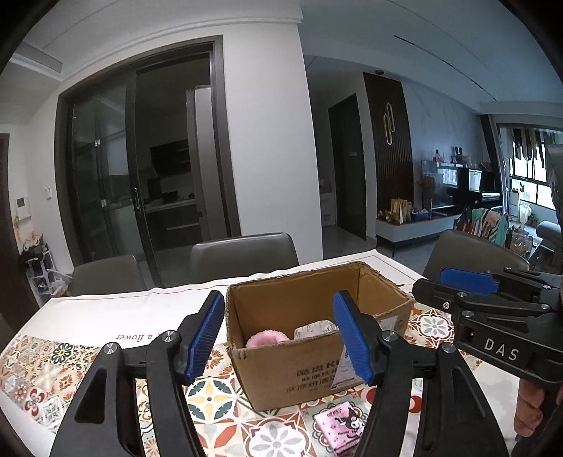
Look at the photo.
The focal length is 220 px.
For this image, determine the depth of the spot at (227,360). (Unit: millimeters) Around 349mm.
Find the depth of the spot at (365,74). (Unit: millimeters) It's 1957mm away.
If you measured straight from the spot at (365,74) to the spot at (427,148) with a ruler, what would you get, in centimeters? 137cm or so.
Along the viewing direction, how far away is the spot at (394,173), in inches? The camera is 94in from the spot at (394,173).
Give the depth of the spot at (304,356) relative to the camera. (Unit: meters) The camera is 0.21m from the spot at (304,356).
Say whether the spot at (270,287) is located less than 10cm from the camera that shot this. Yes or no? No
